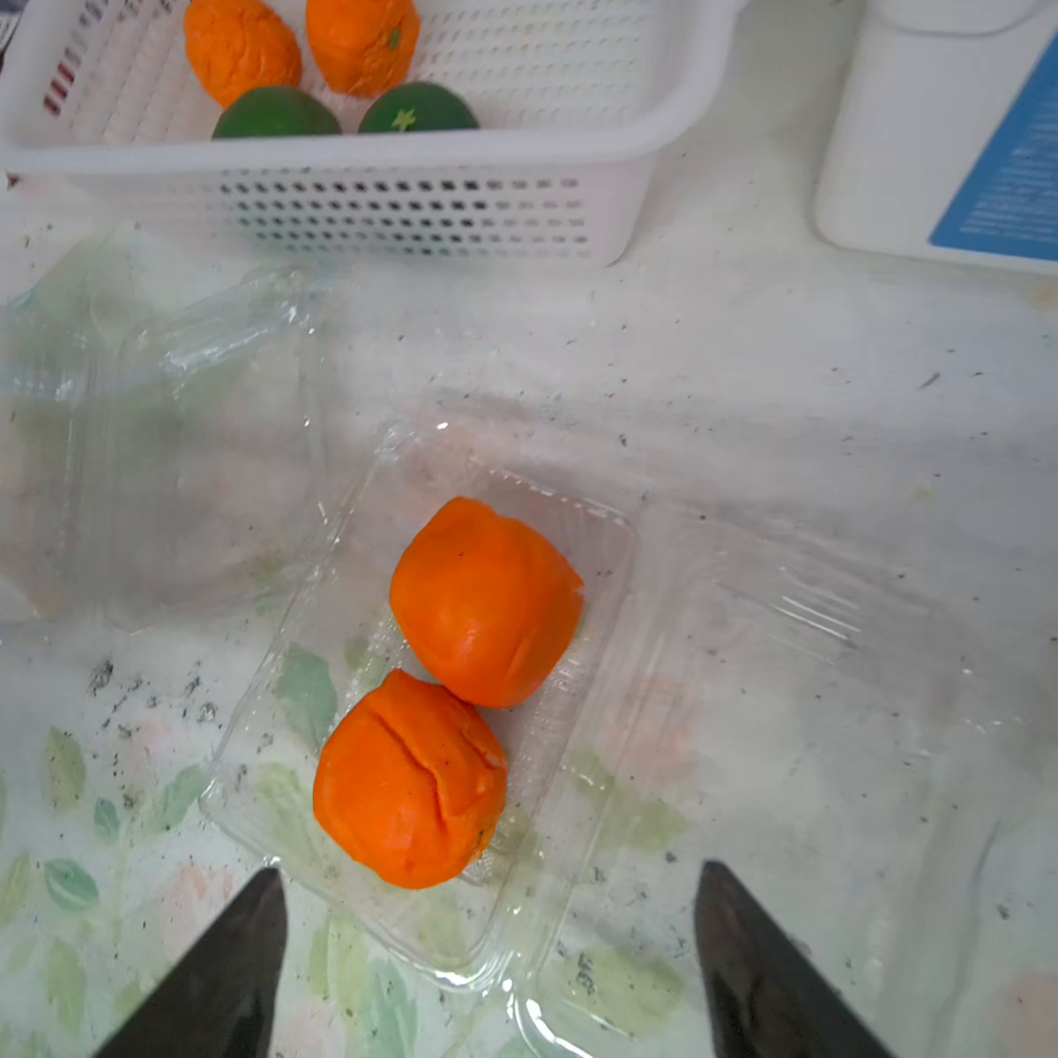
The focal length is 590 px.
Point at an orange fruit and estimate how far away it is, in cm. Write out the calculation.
Position in the image: (409, 784)
Opposite edges: (338, 725), (488, 841)
Span in pixels = √((488 − 338)² + (841 − 725)²) = 190 px
True span ≈ 6.9 cm
Distance = focal length × true span / span in pixels = 590 × 6.9 / 190 = 21.4 cm
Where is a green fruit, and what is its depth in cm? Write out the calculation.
Position in the image: (415, 108)
Opposite edges: (368, 109), (465, 104)
Span in pixels = √((465 − 368)² + (109 − 104)²) = 97 px
True span ≈ 4.9 cm
Distance = focal length × true span / span in pixels = 590 × 4.9 / 97 = 29.8 cm
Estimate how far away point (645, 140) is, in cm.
20.5
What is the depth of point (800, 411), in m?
0.27
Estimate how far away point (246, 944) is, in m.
0.08
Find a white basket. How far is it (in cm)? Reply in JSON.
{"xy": [585, 82], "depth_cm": 34.5}
